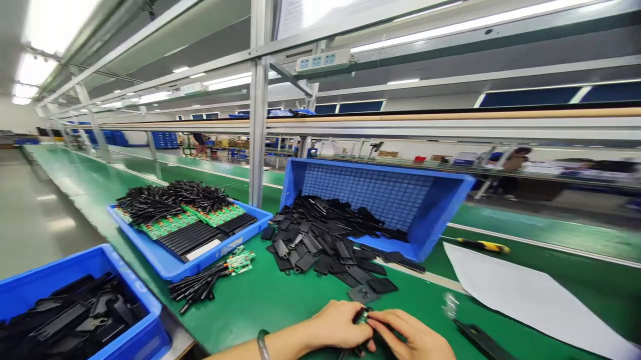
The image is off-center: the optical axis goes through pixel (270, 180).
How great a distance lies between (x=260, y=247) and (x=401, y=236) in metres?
0.51

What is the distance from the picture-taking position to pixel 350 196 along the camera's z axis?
0.68m

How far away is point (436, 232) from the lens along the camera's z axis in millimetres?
433

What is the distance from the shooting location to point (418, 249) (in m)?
0.48

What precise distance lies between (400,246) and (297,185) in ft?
1.48

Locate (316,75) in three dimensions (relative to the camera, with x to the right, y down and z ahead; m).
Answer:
(0.169, -0.514, 0.584)

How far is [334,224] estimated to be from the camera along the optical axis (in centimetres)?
58.2

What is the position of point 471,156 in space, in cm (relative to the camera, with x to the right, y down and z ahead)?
(387.8, -62.1, 305.7)

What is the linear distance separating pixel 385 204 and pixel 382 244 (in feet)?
0.66

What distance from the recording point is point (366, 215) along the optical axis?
0.67 metres

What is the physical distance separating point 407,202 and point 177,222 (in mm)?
837

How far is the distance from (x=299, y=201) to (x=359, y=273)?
1.201 ft

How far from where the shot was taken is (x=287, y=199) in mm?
665

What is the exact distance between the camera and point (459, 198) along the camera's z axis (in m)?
0.38

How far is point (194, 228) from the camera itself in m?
0.55

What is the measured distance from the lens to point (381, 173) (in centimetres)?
59.3

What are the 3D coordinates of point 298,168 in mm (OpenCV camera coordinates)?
(116, -68, 662)
